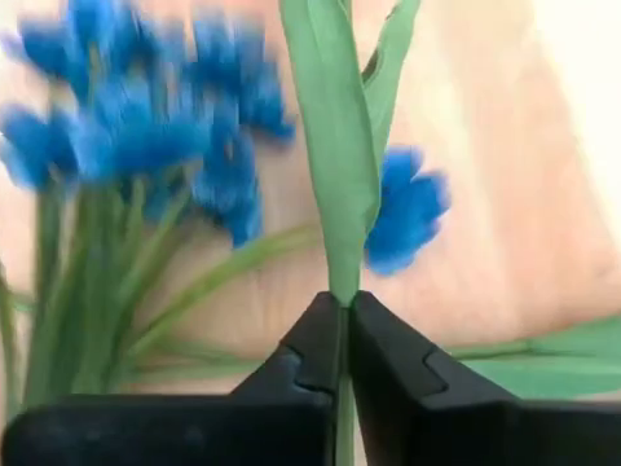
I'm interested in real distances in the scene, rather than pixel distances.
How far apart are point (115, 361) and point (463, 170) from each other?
150 millimetres

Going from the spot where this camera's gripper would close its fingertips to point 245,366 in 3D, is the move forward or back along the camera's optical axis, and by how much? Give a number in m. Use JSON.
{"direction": "forward", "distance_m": 0.039}

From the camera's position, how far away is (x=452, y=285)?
0.523 ft

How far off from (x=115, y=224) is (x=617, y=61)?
21.8 cm

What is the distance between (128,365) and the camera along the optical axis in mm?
147

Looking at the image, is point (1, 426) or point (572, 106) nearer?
point (1, 426)

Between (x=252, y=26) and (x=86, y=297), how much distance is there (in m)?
0.126

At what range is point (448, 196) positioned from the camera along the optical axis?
16.6cm

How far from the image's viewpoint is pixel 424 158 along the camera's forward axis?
16.9cm

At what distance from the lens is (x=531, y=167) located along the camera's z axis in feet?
0.557

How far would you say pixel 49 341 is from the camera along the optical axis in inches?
5.65

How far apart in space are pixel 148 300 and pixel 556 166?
0.170 metres

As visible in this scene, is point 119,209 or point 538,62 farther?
point 538,62

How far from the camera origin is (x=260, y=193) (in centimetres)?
16.3

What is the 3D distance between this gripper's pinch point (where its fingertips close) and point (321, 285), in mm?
49

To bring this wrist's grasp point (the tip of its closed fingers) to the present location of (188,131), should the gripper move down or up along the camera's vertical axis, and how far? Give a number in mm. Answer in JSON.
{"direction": "up", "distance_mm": 48}

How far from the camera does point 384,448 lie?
0.240ft

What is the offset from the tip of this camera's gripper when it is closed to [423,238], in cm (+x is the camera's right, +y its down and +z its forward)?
(3.0, -1.7, 4.0)

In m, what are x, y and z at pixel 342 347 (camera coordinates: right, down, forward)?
(0.006, 0.021, 0.076)

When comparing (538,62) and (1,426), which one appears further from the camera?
(538,62)

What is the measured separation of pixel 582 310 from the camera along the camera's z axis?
160 mm

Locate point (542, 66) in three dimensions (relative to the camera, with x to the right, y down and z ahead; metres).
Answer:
(0.100, -0.071, 0.179)

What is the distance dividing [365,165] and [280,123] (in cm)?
6.8

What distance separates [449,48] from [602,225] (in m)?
0.096

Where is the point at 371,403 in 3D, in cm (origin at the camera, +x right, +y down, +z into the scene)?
(1.2, 3.3, 8.0)
